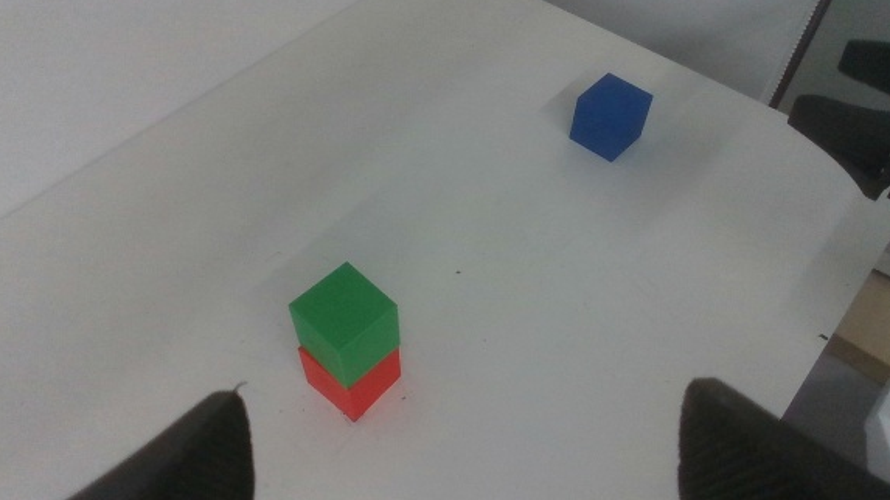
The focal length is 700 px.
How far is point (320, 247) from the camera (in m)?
0.606
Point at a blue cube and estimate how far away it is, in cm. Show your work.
Pixel: (611, 115)
Edges: (592, 150), (626, 81)
Size in the image = sqrt((626 - 592)^2 + (150 - 81)^2) = 77 px
True size ≈ 6.9 cm
Distance from the camera = focal length * true size / size in the image = 700 * 6.9 / 77 = 62.7 cm
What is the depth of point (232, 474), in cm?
10.8
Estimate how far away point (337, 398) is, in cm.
50.0
